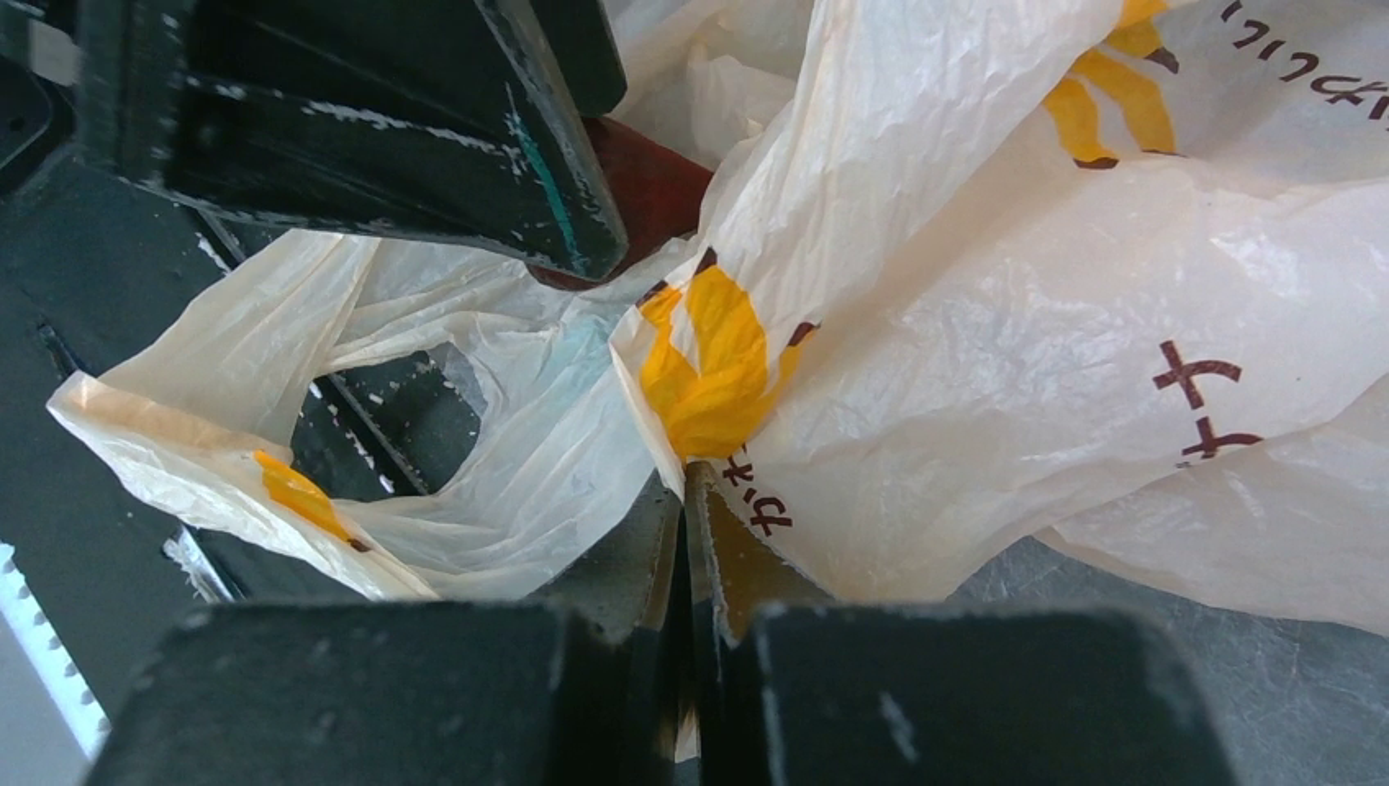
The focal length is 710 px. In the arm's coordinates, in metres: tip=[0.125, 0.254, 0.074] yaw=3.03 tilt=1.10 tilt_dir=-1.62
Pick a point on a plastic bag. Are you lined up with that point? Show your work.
Plastic bag: at (1063, 311)
Spot straight below the gripper: (685, 476)
Error right in the picture ≈ 0.072 m
Error up in the picture ≈ 0.027 m
Picture right, in the arm's axes = (cos(yaw), sin(yaw)) = (cos(3.03), sin(3.03)) = (-0.994, 0.111)
Picture up, in the arm's axes = (-sin(yaw), cos(yaw)) = (-0.111, -0.994)
Move = error right × picture right + error up × picture up = 0.072 × (-0.994, 0.111) + 0.027 × (-0.111, -0.994) = (-0.075, -0.019) m
New position = tip + move = (0.125, 0.254) + (-0.075, -0.019) = (0.050, 0.235) m
Distance to move = √((-0.075)² + (-0.019)²) = 0.077 m
Lined up (within 0.02 m)? 0.077 ≥ 0.02, so no
